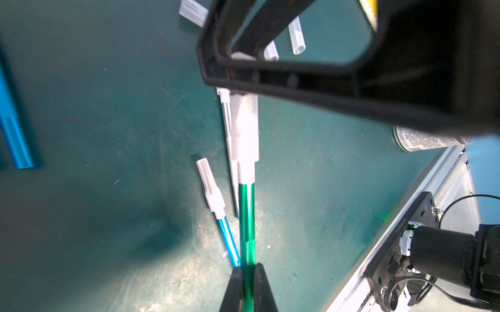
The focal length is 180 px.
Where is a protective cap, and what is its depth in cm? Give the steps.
Position in the image: (212, 191)
Endpoints: (201, 159), (221, 218)
Apparent size = √((221 − 201)² + (218 − 159)²) = 62 px
Actual size ≈ 4.8 cm
Distance = focal length × actual size ÷ apparent size = 180 × 4.8 ÷ 62 = 13.9 cm
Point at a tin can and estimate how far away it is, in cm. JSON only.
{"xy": [412, 140], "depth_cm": 25.4}
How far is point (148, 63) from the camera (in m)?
0.127
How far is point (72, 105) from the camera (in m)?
0.109
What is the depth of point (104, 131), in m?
0.116
